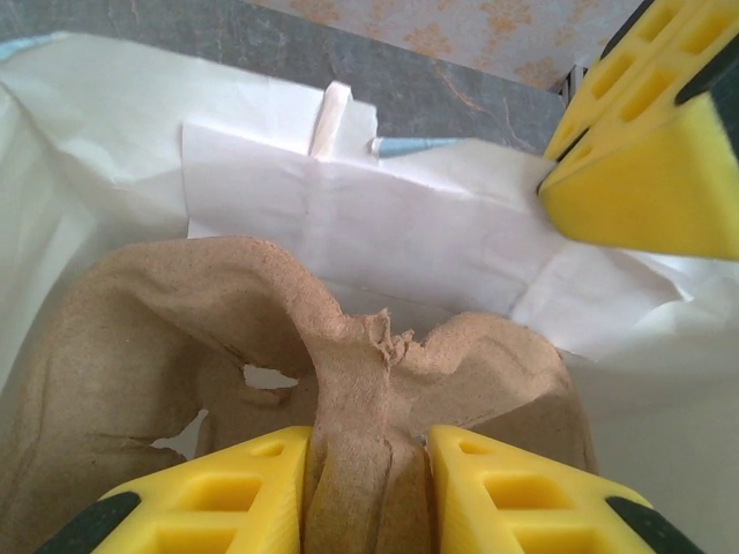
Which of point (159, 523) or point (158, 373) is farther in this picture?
point (158, 373)

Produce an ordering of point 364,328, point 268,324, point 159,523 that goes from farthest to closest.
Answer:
point 268,324 → point 364,328 → point 159,523

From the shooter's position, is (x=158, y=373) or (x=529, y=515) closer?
(x=529, y=515)

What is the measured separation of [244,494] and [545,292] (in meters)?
0.090

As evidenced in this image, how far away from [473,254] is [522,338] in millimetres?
25

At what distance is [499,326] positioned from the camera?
10.1 cm

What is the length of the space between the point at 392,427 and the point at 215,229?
0.072 metres

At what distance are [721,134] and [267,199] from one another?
0.295ft

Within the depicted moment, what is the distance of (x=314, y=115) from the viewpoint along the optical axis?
98 mm

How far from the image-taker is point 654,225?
88mm

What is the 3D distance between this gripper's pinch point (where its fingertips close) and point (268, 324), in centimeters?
3.4

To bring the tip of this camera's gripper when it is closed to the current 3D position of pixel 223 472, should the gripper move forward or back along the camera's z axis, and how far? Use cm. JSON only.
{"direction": "back", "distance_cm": 2.3}

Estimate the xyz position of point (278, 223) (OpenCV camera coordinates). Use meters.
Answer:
(-0.022, -0.014, 0.118)

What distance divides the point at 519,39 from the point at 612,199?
1.714 ft

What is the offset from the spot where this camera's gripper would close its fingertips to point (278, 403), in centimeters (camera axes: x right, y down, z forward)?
(-2.3, -0.3, 2.1)

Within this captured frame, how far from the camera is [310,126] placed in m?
0.099

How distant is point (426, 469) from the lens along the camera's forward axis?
0.079 metres

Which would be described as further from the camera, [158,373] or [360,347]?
[158,373]

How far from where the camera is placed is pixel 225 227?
0.392ft

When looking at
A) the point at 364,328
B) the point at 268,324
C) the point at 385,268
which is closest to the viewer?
the point at 364,328

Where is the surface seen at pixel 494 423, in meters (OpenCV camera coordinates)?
(0.034, 0.037, 0.117)

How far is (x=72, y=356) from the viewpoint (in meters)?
0.105

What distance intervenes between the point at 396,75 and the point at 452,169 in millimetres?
420

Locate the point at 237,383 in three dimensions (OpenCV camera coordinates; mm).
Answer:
(-33, 28, 120)

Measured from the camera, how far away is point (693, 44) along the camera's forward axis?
80mm

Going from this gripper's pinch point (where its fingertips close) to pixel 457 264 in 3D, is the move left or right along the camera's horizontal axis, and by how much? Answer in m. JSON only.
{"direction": "right", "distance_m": 0.024}

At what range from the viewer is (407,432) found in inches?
3.14
